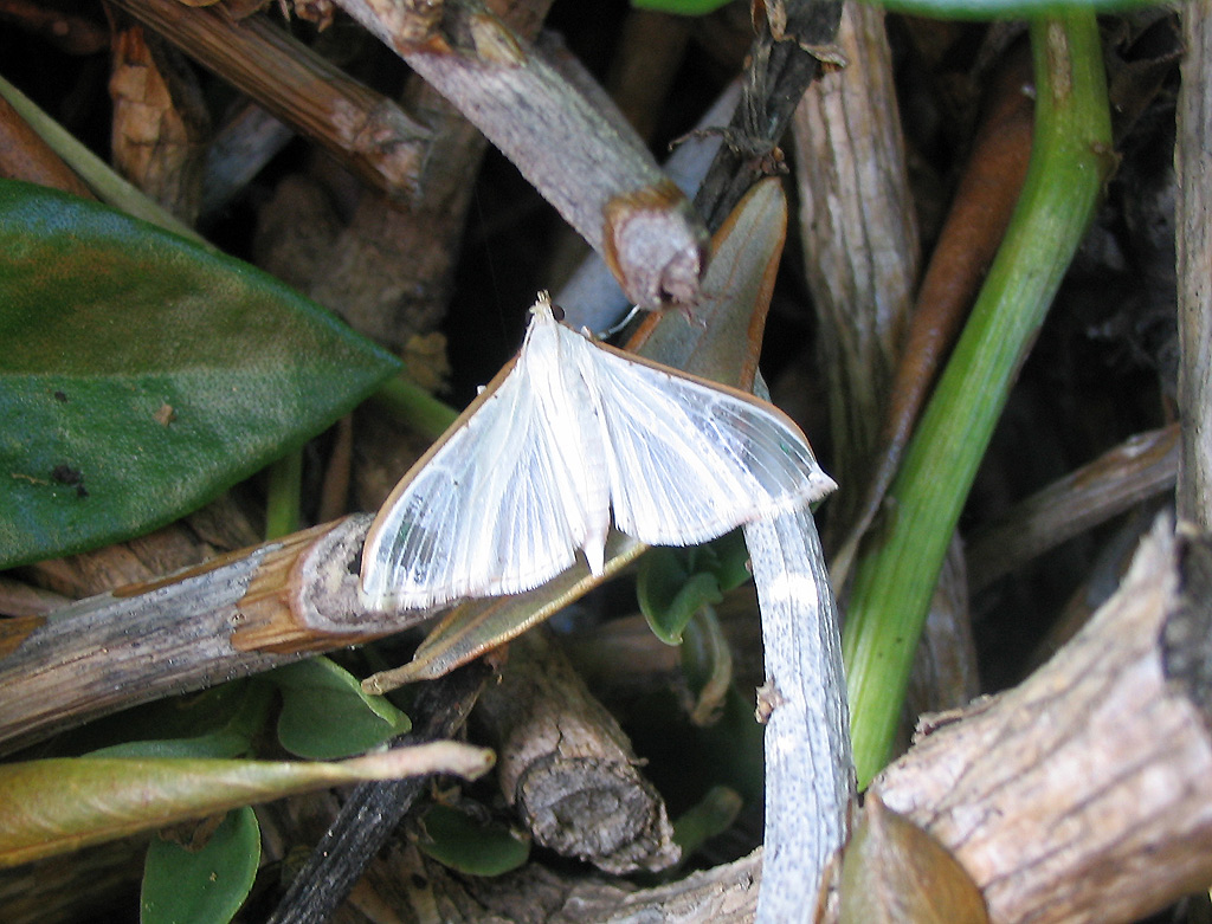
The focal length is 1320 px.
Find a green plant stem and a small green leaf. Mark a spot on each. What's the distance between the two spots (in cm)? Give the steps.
Green plant stem: at (975, 379), depth: about 8.4 cm
Small green leaf: at (217, 732), depth: about 7.6 cm
Difference in the image plane: about 5.0 cm
Depth difference = 8.4 - 7.6 = 0.8 cm
Straight-line distance = sqrt(difference in the image plane^2 + depth difference^2) = sqrt(5.0^2 + 0.8^2) = 5.1 cm
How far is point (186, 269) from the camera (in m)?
0.08
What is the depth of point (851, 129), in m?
0.09
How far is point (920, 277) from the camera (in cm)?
9.2
